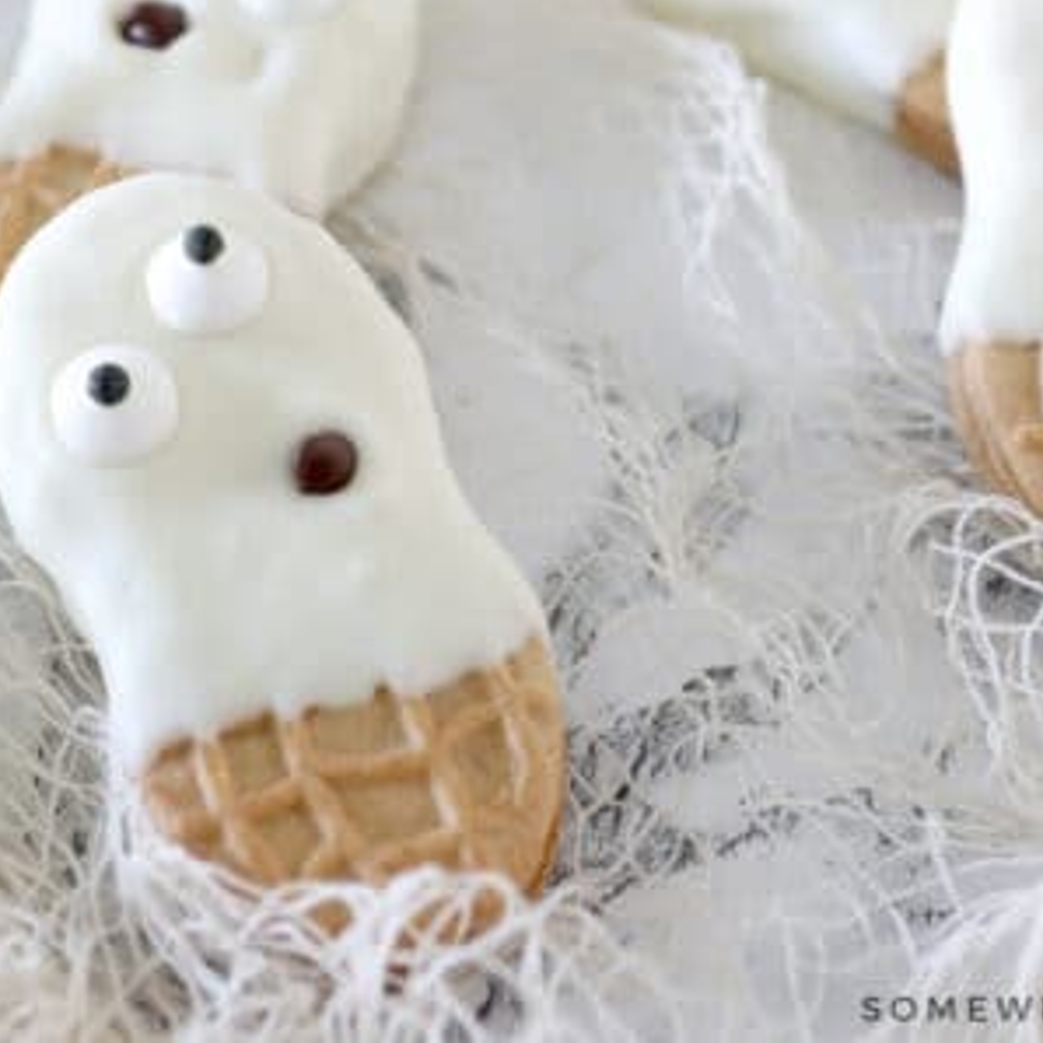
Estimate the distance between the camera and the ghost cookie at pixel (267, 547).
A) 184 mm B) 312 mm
B) 312 mm
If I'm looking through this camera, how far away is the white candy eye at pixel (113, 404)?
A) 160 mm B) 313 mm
B) 313 mm
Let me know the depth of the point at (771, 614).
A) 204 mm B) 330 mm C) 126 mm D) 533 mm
B) 330 mm
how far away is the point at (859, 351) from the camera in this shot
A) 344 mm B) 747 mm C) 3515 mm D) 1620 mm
A) 344 mm
